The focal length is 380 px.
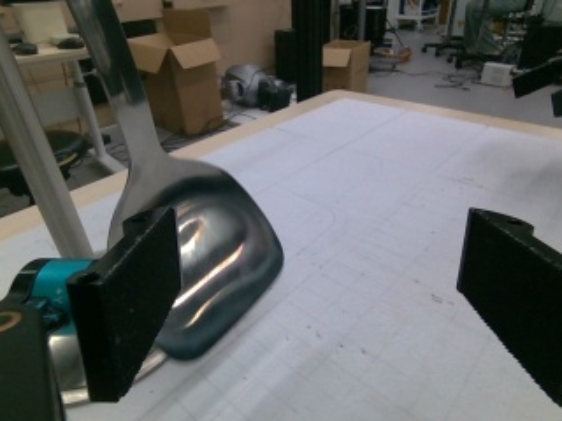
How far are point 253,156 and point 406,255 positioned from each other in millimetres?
255

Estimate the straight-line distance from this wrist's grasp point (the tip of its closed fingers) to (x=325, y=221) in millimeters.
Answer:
256

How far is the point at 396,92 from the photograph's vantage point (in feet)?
9.52

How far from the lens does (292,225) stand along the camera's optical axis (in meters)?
0.36

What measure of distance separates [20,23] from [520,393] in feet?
5.86

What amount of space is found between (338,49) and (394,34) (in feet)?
6.71

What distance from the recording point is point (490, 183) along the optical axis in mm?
418

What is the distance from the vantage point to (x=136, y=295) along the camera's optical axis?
7.5 centimetres

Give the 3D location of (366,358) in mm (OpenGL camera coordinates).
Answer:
(53, -92, -235)

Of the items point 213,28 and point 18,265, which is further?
point 213,28

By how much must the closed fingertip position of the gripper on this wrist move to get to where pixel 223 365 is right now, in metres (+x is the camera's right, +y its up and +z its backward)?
(-0.046, -0.089, -0.121)

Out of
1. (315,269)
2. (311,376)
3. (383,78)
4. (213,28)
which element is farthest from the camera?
(383,78)

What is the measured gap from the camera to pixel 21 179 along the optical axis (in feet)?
3.29

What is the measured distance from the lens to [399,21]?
16.127 ft

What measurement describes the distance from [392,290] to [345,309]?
0.04m

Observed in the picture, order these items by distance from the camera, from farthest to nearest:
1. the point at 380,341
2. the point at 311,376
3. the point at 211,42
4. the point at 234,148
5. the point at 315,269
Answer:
the point at 211,42 > the point at 234,148 > the point at 315,269 > the point at 380,341 > the point at 311,376

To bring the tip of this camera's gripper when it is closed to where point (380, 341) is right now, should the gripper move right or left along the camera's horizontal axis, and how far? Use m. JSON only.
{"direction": "right", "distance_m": 0.053}

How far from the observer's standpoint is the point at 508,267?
0.269ft

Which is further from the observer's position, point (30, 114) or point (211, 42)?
point (211, 42)

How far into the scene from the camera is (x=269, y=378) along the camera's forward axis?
22.5cm

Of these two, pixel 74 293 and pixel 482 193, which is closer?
pixel 74 293

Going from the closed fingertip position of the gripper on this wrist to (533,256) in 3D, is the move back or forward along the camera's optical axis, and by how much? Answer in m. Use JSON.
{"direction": "back", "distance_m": 0.038}

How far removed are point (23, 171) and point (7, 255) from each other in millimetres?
176

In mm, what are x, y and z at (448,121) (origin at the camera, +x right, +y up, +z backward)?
(260, 137, -585)

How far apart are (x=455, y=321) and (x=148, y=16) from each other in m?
2.74

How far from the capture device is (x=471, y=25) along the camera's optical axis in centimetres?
339.1

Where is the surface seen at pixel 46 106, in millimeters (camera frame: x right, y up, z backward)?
(-1061, 474, -1710)
